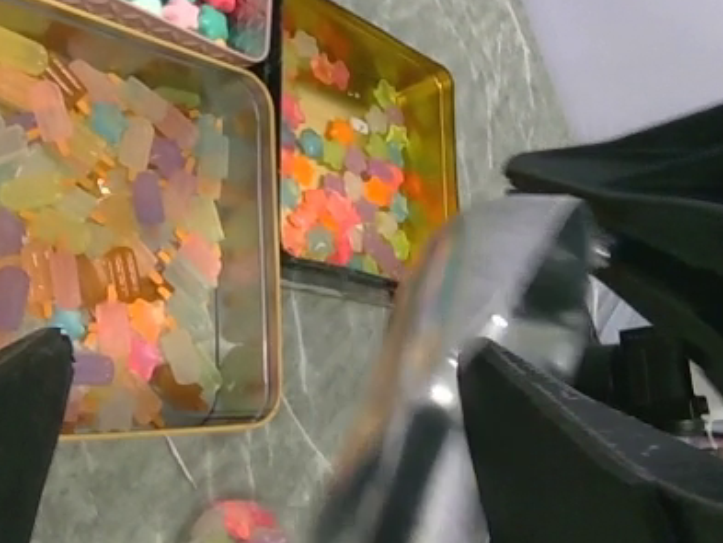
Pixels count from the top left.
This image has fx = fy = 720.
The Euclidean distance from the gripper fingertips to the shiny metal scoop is 0.044 m.
